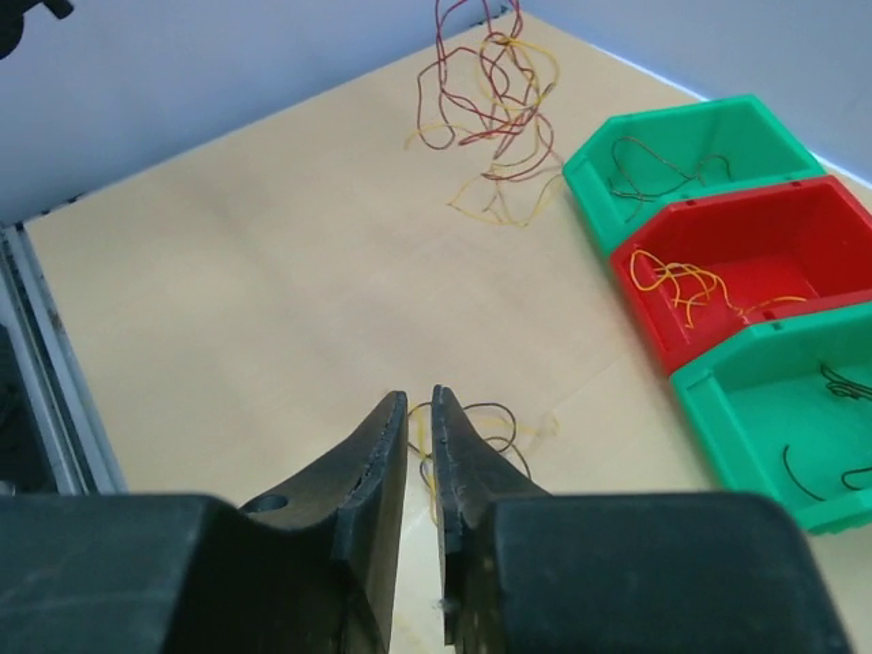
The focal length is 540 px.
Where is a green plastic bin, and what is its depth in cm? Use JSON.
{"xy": [728, 143], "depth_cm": 51.1}
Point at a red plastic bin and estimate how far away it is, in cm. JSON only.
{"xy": [782, 244], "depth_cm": 46.6}
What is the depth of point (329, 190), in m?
0.573
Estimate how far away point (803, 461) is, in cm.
36.8
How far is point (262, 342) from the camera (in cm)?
46.1
